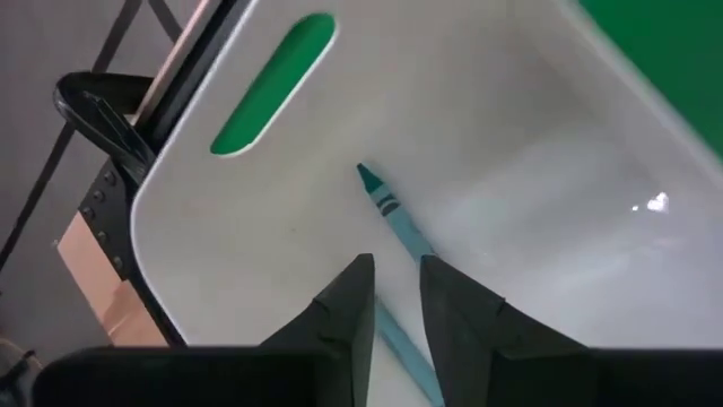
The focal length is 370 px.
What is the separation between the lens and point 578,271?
13.6 centimetres

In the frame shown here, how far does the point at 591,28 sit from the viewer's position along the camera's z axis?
0.11m

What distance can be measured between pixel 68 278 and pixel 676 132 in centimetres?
273.2

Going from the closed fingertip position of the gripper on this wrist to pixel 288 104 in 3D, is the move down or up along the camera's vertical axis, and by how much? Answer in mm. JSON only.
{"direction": "up", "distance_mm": 52}

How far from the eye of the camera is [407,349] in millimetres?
174

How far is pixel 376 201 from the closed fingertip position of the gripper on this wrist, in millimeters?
59

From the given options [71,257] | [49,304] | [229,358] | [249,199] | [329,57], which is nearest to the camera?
[229,358]

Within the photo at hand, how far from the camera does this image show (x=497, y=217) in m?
0.14

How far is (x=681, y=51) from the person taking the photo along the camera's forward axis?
0.11 m

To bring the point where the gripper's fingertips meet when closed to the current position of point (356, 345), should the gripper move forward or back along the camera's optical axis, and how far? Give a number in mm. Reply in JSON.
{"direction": "back", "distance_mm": 50}

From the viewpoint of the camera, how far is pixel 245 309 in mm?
137

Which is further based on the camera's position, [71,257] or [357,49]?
[71,257]

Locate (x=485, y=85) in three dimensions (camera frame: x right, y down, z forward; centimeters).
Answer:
(4.3, -4.4, 13.1)

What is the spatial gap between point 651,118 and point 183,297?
0.16 meters

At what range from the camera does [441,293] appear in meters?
0.08

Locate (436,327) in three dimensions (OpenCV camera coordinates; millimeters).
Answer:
(17, 28, 86)

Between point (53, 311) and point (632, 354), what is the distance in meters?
3.08

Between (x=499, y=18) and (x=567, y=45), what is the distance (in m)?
0.02

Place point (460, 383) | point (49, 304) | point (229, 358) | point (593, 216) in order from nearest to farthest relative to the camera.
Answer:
point (229, 358), point (460, 383), point (593, 216), point (49, 304)

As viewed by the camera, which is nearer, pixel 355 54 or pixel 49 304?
pixel 355 54

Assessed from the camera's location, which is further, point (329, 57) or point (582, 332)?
point (582, 332)

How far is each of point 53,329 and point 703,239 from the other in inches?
125.51

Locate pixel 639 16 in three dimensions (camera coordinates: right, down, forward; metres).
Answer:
(0.086, -0.059, 0.113)

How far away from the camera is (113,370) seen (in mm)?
35

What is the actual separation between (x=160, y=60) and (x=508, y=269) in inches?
64.07

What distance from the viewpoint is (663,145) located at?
0.362 ft

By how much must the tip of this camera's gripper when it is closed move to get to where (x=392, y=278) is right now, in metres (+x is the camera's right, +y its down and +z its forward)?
(0.003, 0.014, 0.062)
